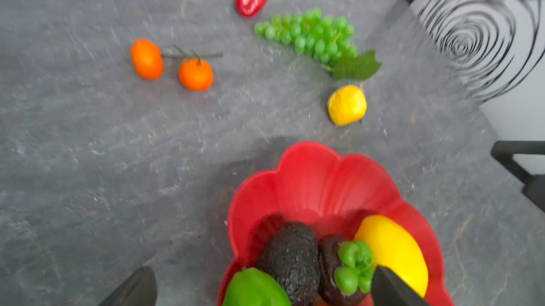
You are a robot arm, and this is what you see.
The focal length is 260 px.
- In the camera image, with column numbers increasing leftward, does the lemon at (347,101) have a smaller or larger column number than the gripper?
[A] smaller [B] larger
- A
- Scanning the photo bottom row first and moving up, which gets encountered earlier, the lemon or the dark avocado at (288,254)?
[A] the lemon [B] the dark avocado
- B
